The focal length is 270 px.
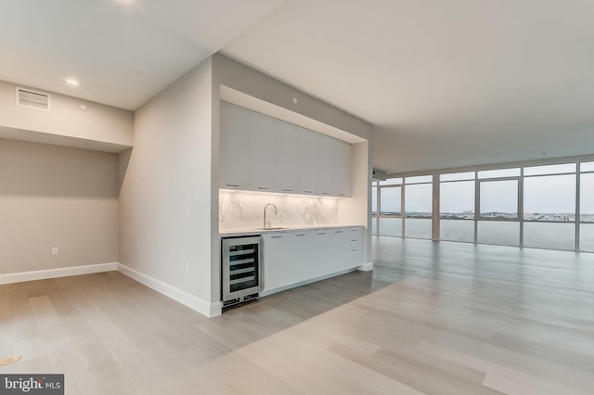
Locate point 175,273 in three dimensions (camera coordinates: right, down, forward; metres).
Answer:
(-1.57, 0.98, 3.51)

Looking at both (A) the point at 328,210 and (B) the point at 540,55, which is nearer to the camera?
(B) the point at 540,55

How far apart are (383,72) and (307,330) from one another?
123 inches

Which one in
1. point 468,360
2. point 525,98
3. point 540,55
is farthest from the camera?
point 525,98

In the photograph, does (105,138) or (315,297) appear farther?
(105,138)

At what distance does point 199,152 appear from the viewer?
3.17 meters

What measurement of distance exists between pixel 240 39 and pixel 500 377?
3.66 metres

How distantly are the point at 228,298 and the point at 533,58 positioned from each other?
4.38 meters

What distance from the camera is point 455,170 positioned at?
10.6 metres

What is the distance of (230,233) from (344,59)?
2410mm

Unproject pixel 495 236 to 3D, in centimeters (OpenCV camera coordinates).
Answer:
(714, 142, 975)

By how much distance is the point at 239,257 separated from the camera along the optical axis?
10.9 ft

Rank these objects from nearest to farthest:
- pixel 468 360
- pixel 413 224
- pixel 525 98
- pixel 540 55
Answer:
pixel 468 360
pixel 540 55
pixel 525 98
pixel 413 224

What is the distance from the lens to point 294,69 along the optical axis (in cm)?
333

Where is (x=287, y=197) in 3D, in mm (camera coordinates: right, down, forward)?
(-172, 8, 4766)

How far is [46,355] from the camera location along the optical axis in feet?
7.04

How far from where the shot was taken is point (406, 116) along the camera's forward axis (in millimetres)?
4969

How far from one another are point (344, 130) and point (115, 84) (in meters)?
3.52

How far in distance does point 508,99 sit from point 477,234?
7.42m

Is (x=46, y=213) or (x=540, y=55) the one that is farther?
(x=46, y=213)

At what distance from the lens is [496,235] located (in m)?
9.74

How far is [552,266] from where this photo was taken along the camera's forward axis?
19.5 ft

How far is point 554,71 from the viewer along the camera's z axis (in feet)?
10.8
